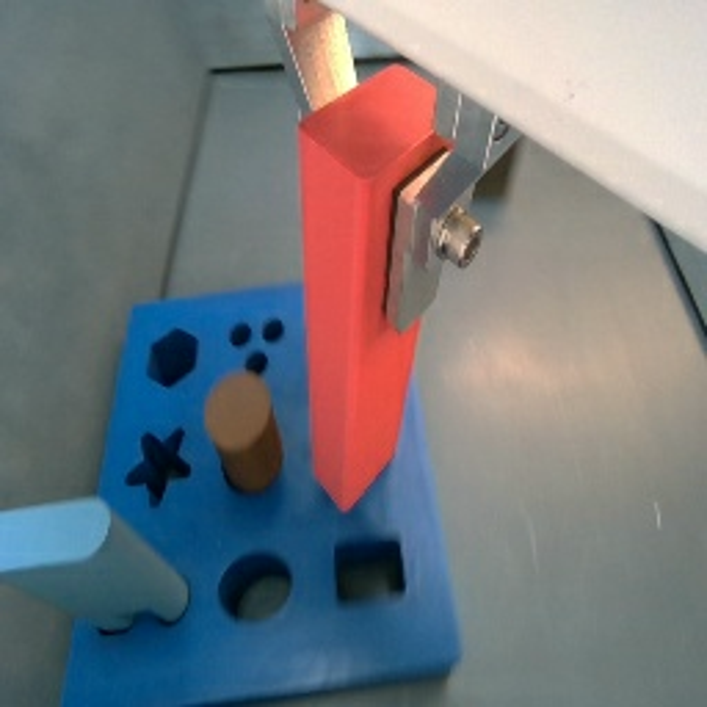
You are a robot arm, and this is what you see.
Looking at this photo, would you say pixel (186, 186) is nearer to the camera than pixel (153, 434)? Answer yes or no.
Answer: no
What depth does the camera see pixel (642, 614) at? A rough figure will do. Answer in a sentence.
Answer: The camera is 12 inches from pixel (642, 614).
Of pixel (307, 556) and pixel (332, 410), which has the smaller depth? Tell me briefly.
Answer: Looks like pixel (332, 410).
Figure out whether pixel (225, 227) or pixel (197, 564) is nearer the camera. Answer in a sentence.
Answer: The nearer one is pixel (197, 564).
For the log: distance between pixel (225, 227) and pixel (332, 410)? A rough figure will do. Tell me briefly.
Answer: Looks like 13 inches.
